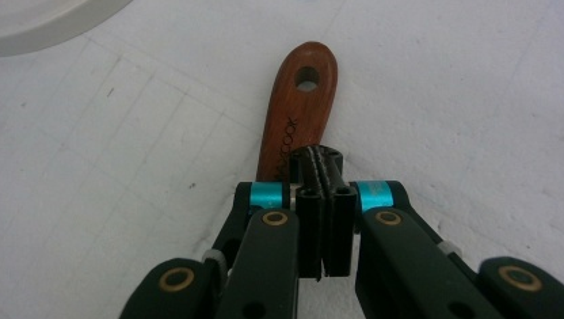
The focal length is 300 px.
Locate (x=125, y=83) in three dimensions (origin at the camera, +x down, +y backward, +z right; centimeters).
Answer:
(-3.4, -13.0, -6.9)

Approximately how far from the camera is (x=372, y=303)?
0.07 meters

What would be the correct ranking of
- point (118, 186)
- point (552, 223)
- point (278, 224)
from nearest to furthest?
point (278, 224) < point (552, 223) < point (118, 186)

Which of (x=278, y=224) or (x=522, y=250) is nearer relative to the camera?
(x=278, y=224)

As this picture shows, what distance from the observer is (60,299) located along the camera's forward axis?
0.381 feet

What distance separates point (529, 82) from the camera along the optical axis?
4.20 inches

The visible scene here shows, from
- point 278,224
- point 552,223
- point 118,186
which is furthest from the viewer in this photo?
point 118,186

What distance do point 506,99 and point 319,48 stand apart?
0.07 metres

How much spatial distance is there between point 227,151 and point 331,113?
0.149ft

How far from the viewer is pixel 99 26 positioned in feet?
0.44

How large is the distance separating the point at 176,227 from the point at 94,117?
0.06 m

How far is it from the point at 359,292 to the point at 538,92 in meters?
0.10

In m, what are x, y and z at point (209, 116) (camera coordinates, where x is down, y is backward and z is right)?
(-0.019, -0.127, -0.031)

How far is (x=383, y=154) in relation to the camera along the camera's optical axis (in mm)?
111

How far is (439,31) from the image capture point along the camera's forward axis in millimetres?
115

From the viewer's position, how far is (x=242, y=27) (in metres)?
0.13

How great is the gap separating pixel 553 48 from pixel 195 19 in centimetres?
14.2

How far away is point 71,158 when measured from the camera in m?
0.13

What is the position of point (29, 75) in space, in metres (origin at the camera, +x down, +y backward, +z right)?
(-0.039, -0.134, -0.116)

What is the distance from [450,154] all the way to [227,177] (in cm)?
8.6

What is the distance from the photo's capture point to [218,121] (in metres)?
0.13

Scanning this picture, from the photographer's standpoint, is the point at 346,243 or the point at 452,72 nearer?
the point at 346,243

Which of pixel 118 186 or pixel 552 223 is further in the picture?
pixel 118 186
